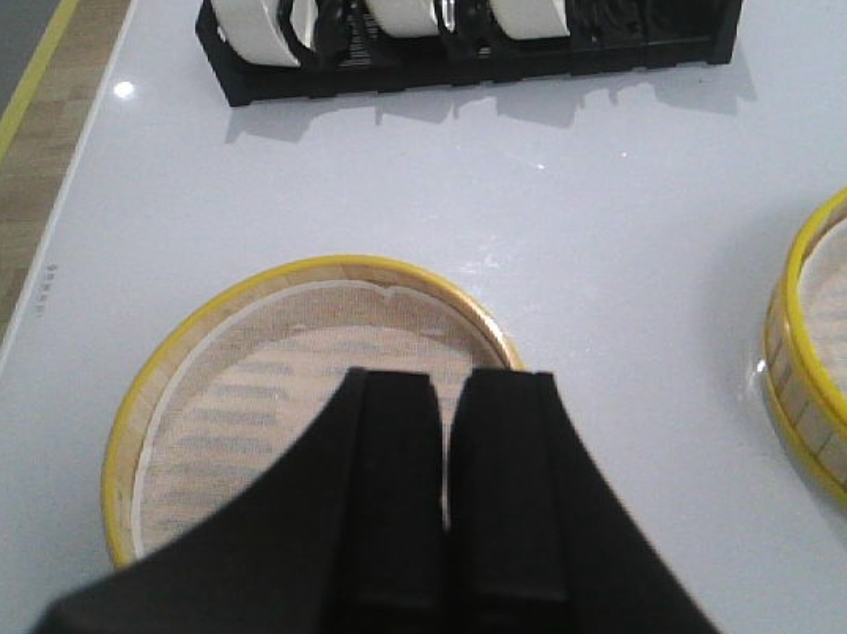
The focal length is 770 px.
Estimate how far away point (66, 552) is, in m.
0.432
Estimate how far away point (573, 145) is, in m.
0.566
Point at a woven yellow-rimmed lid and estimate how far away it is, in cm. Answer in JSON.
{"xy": [238, 381], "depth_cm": 45.3}
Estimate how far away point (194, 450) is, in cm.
43.1
